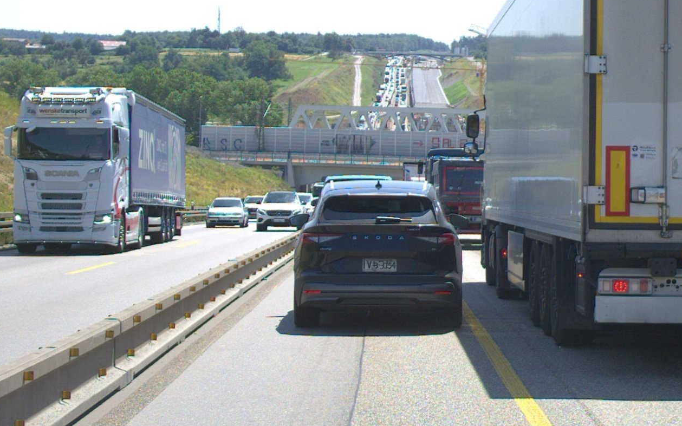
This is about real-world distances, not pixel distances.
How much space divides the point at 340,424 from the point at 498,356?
193 inches

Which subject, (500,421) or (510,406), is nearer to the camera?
(500,421)

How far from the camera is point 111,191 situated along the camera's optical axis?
44.8 metres

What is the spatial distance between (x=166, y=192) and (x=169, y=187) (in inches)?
31.3

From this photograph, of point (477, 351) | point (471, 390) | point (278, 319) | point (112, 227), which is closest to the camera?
point (471, 390)

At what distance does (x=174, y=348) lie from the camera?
16.2 m

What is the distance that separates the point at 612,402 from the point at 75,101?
33060 millimetres

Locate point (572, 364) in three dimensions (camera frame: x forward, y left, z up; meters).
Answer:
(15.97, -2.00, -1.30)

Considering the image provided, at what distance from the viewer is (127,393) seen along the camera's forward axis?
527 inches

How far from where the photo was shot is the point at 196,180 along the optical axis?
58.2 metres

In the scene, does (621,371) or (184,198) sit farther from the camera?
(184,198)

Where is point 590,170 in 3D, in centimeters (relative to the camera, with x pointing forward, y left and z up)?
(1539, -208, 35)

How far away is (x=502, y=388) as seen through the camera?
14000 mm

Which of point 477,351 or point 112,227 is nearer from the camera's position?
point 477,351

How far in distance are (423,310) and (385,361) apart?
3208 mm

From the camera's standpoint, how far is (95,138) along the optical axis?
4694cm

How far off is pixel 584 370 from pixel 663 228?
6.68 feet

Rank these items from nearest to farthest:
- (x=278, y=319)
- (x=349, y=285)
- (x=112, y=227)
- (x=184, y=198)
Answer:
(x=349, y=285) < (x=278, y=319) < (x=112, y=227) < (x=184, y=198)

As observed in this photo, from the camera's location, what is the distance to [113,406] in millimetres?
12705

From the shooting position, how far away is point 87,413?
38.1 feet

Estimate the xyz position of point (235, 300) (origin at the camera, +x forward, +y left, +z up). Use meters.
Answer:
(22.52, 1.27, -1.05)

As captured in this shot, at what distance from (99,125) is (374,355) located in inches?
1145

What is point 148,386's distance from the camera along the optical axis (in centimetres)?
1415
